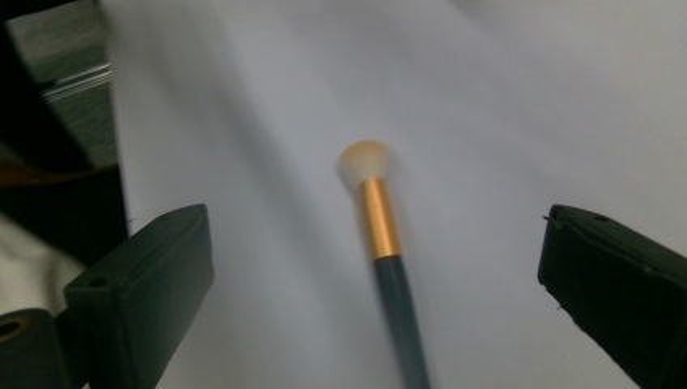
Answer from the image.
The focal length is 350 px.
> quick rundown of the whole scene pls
A brush with a pale, rounded tip, a gold-coloured collar and a dark handle lies between two dark gripper fingers. The background is mostly pale and plain, with some dark, unclear shapes at the left edge. The picture is a bit blurry.
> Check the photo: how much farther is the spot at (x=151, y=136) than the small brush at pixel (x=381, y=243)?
2.4 inches
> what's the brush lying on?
A plain white surface
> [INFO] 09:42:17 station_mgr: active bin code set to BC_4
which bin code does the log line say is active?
The active bin code is BC_4.
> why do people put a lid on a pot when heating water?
It traps heat and steam, so the water boils faster.
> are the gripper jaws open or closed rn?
Open
